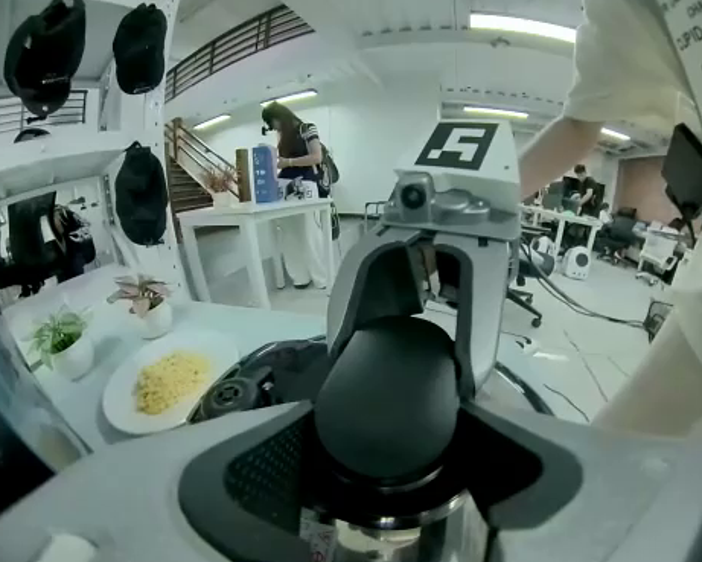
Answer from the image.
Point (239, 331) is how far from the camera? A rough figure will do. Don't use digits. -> Twenty-nine centimetres
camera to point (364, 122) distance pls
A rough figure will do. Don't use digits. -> Three hundred seventy-three centimetres
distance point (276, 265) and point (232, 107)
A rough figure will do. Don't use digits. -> Four hundred fifty-two centimetres
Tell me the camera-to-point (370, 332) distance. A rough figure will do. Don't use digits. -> Twelve centimetres
